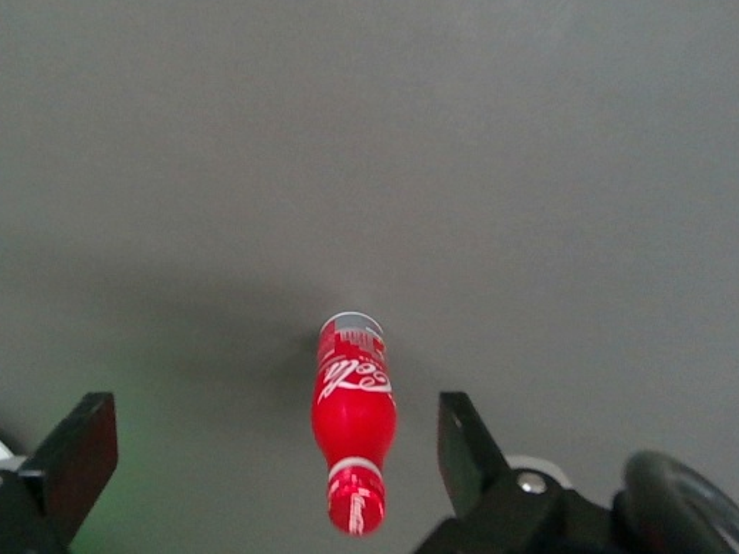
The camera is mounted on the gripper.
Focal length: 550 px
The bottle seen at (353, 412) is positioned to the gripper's right.
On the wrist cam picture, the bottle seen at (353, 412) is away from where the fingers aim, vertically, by 76 millimeters down.
